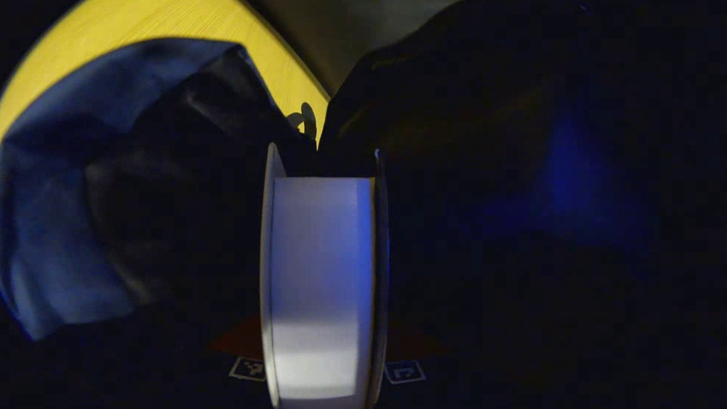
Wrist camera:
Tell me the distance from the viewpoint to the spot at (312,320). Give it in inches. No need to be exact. 2
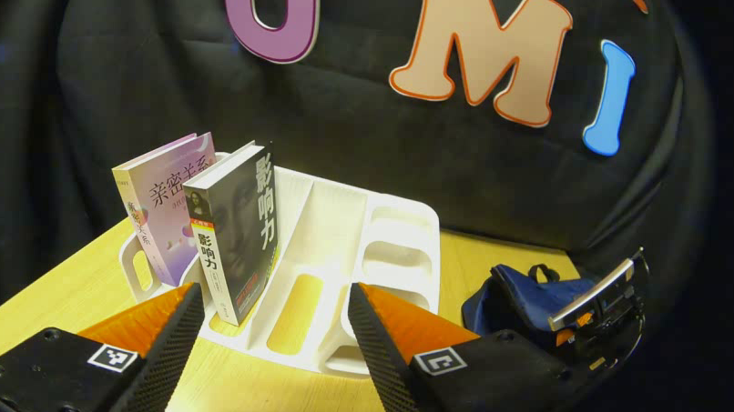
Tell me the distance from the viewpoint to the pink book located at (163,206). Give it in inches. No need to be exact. 10
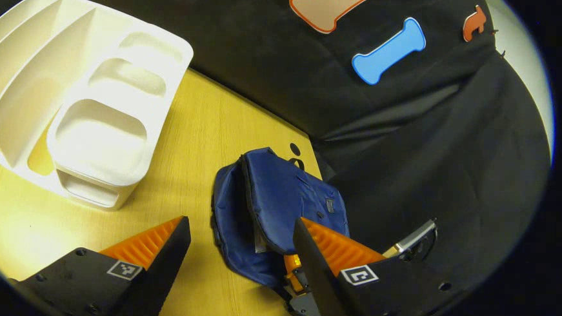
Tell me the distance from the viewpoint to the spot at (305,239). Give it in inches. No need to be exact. 5
